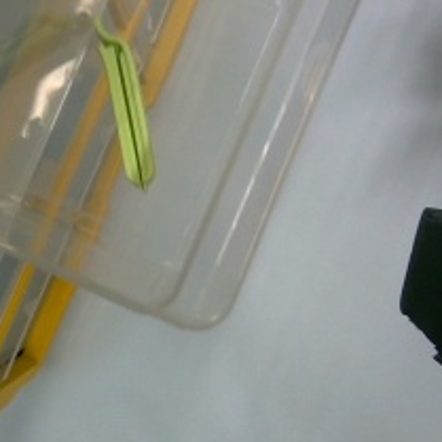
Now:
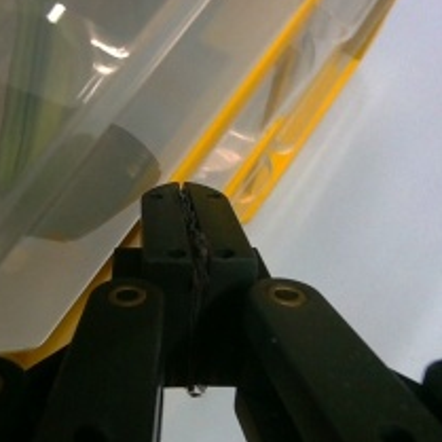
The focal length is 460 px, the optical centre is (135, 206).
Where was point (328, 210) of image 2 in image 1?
[216, 82]
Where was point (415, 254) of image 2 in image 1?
[288, 101]
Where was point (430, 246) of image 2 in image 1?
[298, 92]
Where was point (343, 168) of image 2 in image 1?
[223, 45]
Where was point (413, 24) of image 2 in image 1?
out of view
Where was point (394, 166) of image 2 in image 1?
[262, 34]
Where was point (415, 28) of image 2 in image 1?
out of view
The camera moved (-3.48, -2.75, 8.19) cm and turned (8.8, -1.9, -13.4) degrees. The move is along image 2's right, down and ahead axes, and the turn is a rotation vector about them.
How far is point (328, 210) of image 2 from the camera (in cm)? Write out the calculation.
Match in image 1: (216, 82)
Lens distortion: small
With the camera's turn undone = (216, 82) rotated by (-8.8, 1.9, 13.4) degrees = (247, 177)
Shift in x = 247 - 328 = -81 px
Pixels from centre = 247 - 135 = 112 px
Depth = (focal length · move right - pixels from centre · move ahead) / shift = (460 · (-3.48) - 112 · 8.19) / (-81) = (-1600.8 - 917.28) / (-81) = -2518.08 / (-81) = 31.1 cm
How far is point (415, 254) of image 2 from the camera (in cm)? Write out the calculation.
Match in image 1: (288, 101)
Lens distortion: small
With the camera's turn undone = (288, 101) rotated by (-8.8, 1.9, 13.4) degrees = (314, 211)
Shift in x = 314 - 415 = -101 px
Pixels from centre = 314 - 135 = 179 px
Depth = (focal length · move right - pixels from centre · move ahead) / shift = (460 · (-3.48) - 179 · 8.19) / (-101) = (-1600.8 - 1466.01) / (-101) = -3066.81 / (-101) = 30.4 cm
